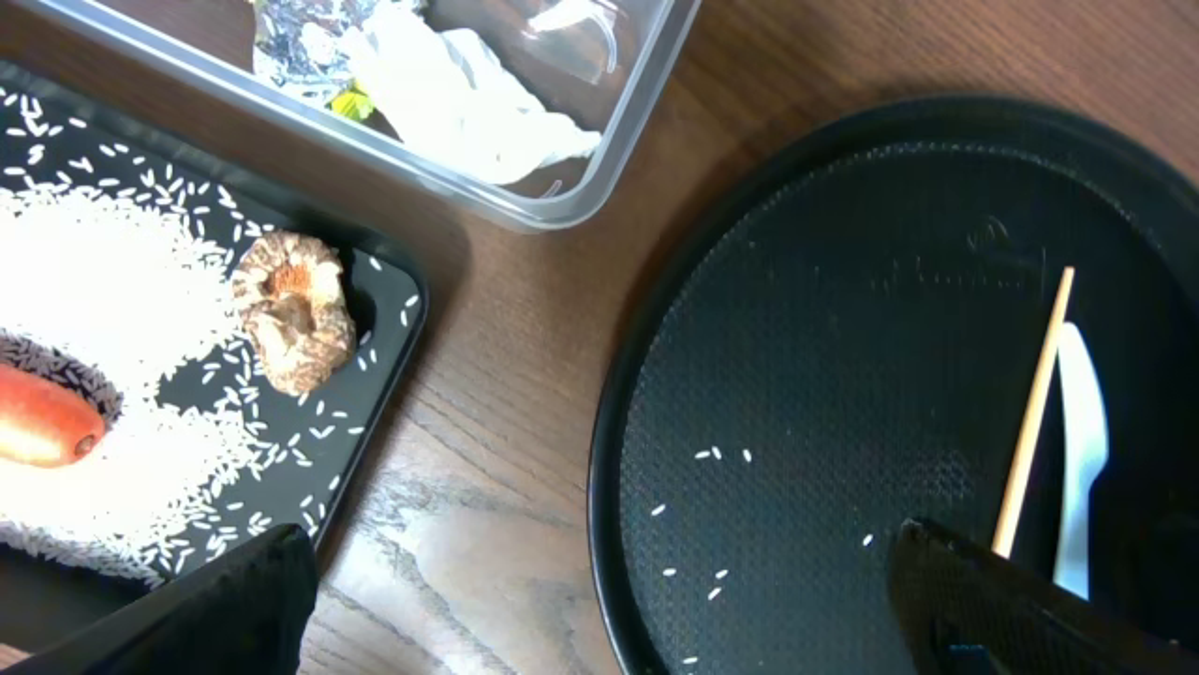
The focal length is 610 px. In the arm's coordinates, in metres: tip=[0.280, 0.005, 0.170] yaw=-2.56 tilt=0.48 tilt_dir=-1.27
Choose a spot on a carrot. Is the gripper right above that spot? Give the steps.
Carrot: pixel (51, 428)
Where the gripper would land: (543, 415)
Offset right in the picture ≈ -0.187 m
Offset up in the picture ≈ -0.002 m
Picture right, in the arm's axes = (cos(yaw), sin(yaw)) = (cos(-2.56), sin(-2.56)) = (-0.836, -0.549)
Picture up, in the arm's axes = (-sin(yaw), cos(yaw)) = (0.549, -0.836)
Move = offset right · picture right + offset up · picture up = -0.187 · (-0.836, -0.549) + (-0.002) · (0.549, -0.836) = (0.155, 0.104) m
New position = tip + move = (0.280, 0.005) + (0.155, 0.104) = (0.435, 0.109) m
Distance to move = √(0.155² + 0.104²) = 0.187 m
Lined up (within 0.02 m)? 0.187 ≥ 0.02, so no
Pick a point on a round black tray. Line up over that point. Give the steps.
Round black tray: pixel (830, 347)
Where the gripper would land: (543, 415)
Offset right in the picture ≈ 0.133 m
Offset up in the picture ≈ 0.032 m
Picture right, in the arm's axes = (cos(yaw), sin(yaw)) = (cos(-2.56), sin(-2.56)) = (-0.836, -0.549)
Picture up, in the arm's axes = (-sin(yaw), cos(yaw)) = (0.549, -0.836)
Move = offset right · picture right + offset up · picture up = 0.133 · (-0.836, -0.549) + 0.032 · (0.549, -0.836) = (-0.094, -0.100) m
New position = tip + move = (0.280, 0.005) + (-0.094, -0.100) = (0.186, -0.095) m
Distance to move = √((-0.094)² + (-0.100)²) = 0.137 m
Lined up before the move (within 0.02 m)? 0.137 ≥ 0.02, so no
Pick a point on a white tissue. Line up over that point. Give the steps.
White tissue: pixel (469, 119)
Where the gripper would land: (543, 415)
Offset right in the picture ≈ -0.032 m
Offset up in the picture ≈ 0.123 m
Picture right, in the arm's axes = (cos(yaw), sin(yaw)) = (cos(-2.56), sin(-2.56)) = (-0.836, -0.549)
Picture up, in the arm's axes = (-sin(yaw), cos(yaw)) = (0.549, -0.836)
Move = offset right · picture right + offset up · picture up = -0.032 · (-0.836, -0.549) + 0.123 · (0.549, -0.836) = (0.094, -0.085) m
New position = tip + move = (0.280, 0.005) + (0.094, -0.085) = (0.374, -0.080) m
Distance to move = √(0.094² + (-0.085)²) = 0.127 m
Lined up before the move (within 0.02 m)? 0.127 ≥ 0.02, so no
